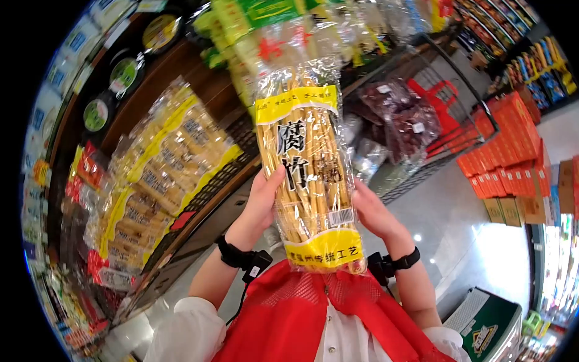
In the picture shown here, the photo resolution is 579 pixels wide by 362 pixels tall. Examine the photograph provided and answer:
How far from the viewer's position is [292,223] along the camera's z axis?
300 mm

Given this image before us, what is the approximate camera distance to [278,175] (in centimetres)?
29.9

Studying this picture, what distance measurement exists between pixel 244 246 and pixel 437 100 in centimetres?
84.2

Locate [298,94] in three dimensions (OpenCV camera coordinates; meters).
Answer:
(0.012, -0.140, 0.283)

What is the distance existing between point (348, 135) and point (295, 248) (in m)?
0.503

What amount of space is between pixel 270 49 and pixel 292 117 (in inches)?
12.28

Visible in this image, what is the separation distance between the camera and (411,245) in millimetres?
273

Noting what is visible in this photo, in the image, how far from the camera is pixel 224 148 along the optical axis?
2.106 ft

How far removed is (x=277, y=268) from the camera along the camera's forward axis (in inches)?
17.02

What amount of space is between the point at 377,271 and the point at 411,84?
80.1cm

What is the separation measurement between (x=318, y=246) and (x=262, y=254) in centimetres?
11.1

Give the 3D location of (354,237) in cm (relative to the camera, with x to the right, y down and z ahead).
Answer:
(10.1, 8.7, 27.4)

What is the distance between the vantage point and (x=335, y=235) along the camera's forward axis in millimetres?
280

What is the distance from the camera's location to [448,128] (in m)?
0.557

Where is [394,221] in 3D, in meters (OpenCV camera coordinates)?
(0.170, 0.064, 0.270)

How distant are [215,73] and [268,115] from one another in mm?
635

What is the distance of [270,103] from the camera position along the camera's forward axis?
306 millimetres

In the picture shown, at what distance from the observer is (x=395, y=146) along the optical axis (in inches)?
24.33
